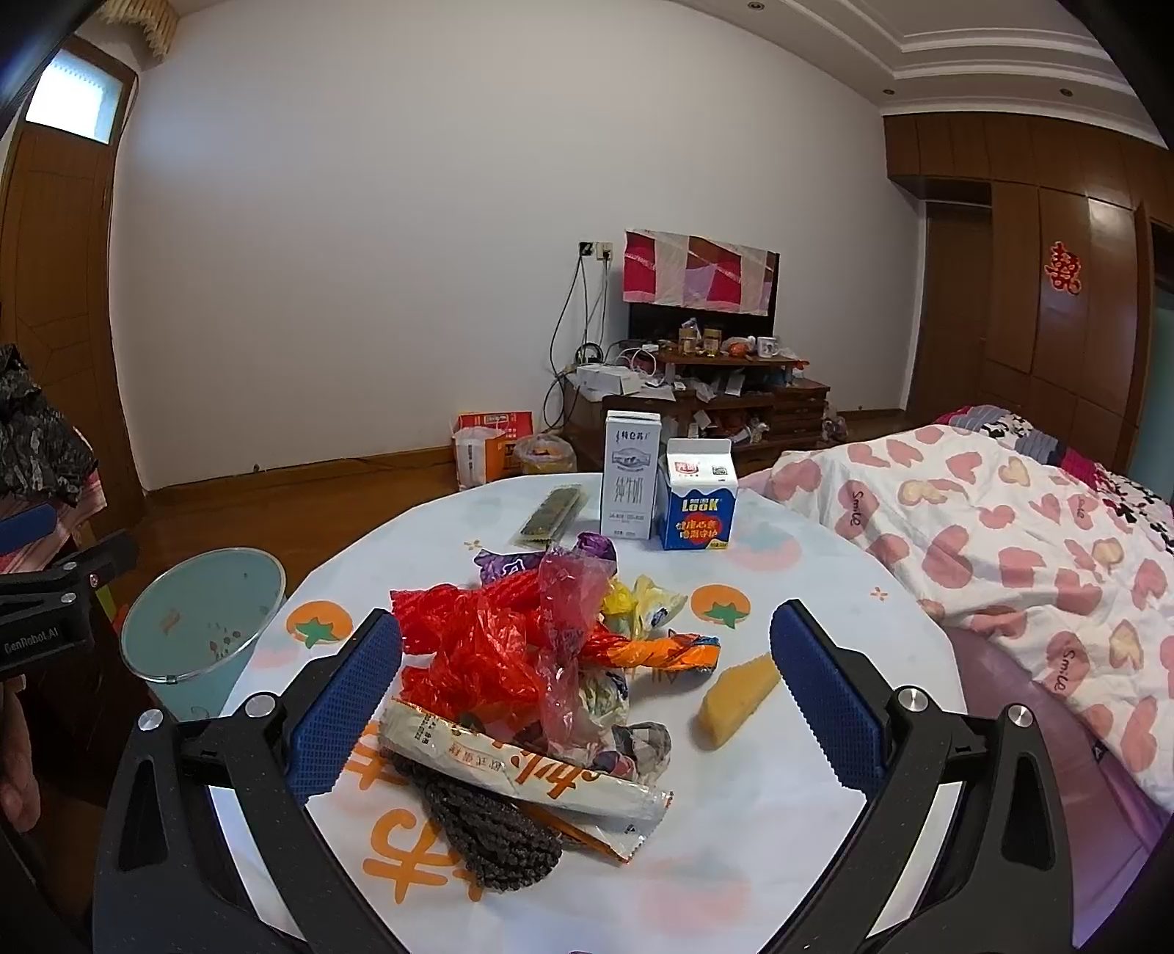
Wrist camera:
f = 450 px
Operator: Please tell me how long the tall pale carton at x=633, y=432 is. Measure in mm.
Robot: 137 mm
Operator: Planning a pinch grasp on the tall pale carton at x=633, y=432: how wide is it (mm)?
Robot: 53 mm
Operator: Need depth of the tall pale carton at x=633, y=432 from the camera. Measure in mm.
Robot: 447 mm
